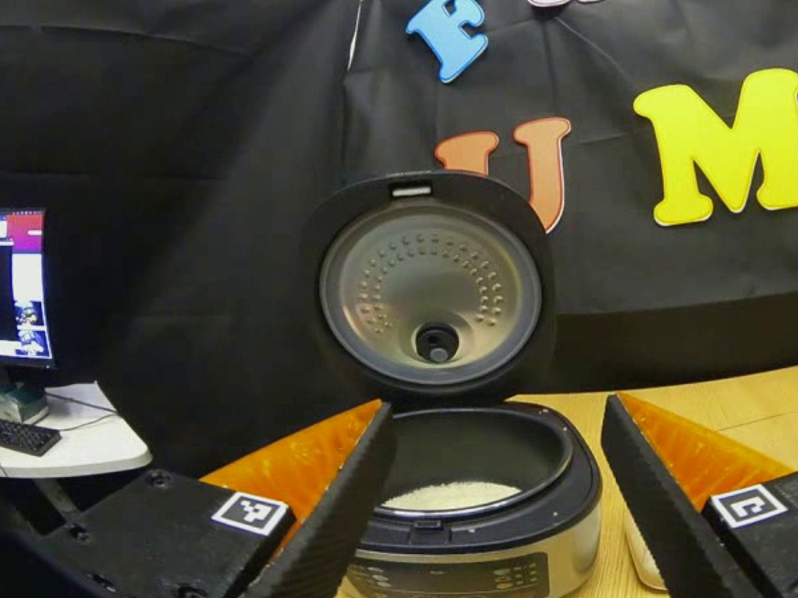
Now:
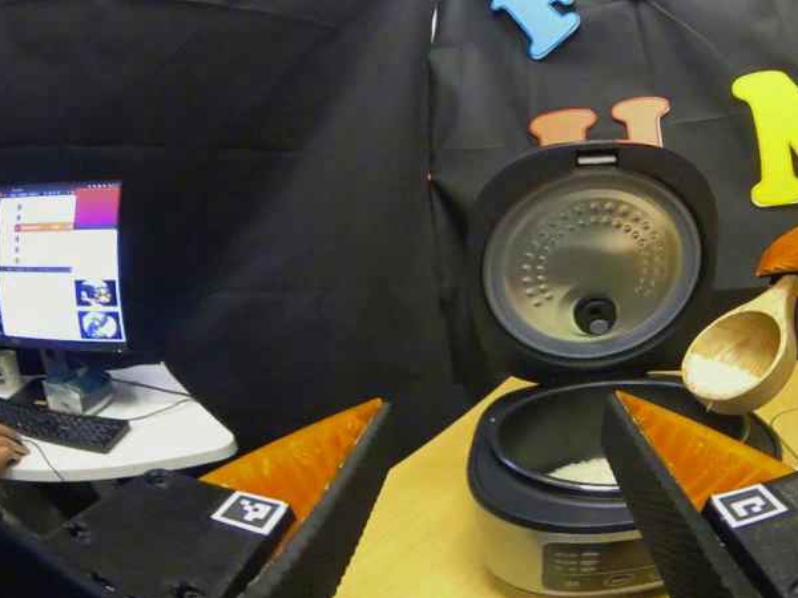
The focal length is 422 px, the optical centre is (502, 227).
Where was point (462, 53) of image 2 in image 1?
[376, 78]
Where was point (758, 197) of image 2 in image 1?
[661, 216]
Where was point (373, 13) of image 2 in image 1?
[290, 40]
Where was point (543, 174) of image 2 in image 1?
[364, 206]
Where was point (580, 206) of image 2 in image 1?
[406, 237]
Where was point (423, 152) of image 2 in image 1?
[335, 178]
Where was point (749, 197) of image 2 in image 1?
[652, 216]
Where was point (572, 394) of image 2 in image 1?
[425, 418]
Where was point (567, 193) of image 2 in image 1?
[391, 224]
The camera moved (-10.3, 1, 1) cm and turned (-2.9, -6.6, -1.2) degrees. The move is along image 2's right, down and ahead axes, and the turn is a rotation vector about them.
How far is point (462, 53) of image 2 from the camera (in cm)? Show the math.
In image 1: (376, 78)
Lens distortion: too large to triangulate
Depth ≈ 102.9 cm
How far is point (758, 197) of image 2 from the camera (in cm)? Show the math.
In image 1: (661, 216)
Lens distortion: too large to triangulate
Depth ≈ 67.9 cm
